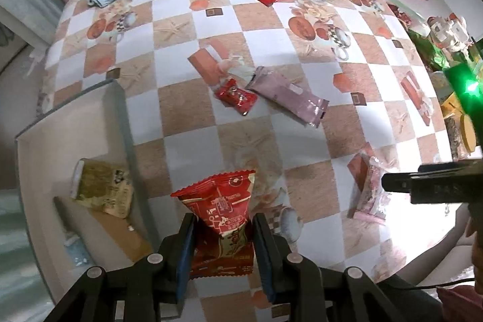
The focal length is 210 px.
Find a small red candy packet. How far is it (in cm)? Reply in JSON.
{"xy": [242, 100], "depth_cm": 23.2}
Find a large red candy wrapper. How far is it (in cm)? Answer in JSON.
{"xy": [218, 200], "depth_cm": 10.7}
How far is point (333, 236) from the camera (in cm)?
22.6
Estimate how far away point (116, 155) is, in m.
0.234
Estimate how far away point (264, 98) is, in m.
0.242
